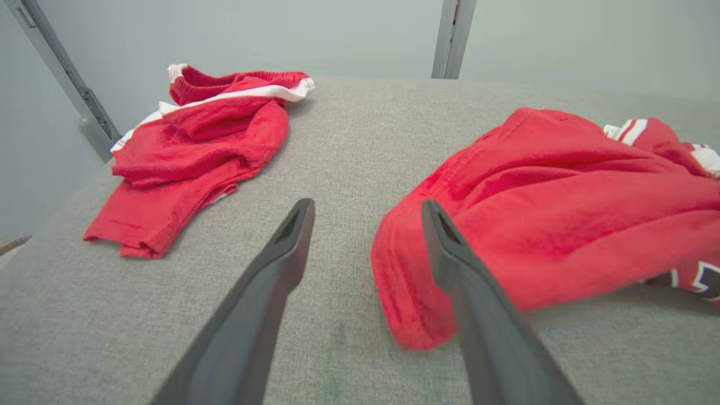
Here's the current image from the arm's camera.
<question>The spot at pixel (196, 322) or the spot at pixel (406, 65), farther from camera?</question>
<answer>The more distant is the spot at pixel (406, 65).</answer>
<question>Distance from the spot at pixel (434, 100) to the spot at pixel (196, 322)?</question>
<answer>It's about 0.324 metres.</answer>
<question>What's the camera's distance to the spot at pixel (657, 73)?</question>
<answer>Close to 0.696 metres.</answer>
